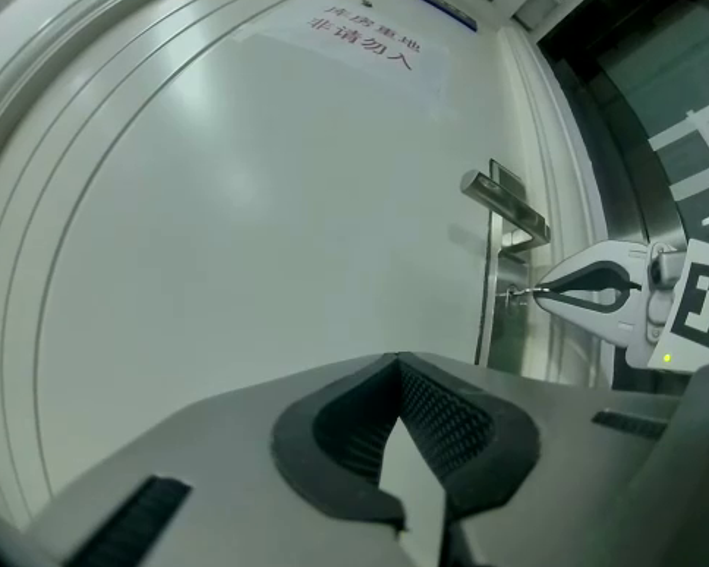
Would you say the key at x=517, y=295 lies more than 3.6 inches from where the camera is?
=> yep
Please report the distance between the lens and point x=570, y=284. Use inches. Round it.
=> 6 inches
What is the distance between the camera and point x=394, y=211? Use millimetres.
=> 205 millimetres
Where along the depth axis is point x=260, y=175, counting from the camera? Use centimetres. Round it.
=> 18 centimetres
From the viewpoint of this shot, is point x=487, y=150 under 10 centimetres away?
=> nope
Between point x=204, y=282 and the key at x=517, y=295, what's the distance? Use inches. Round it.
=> 12 inches
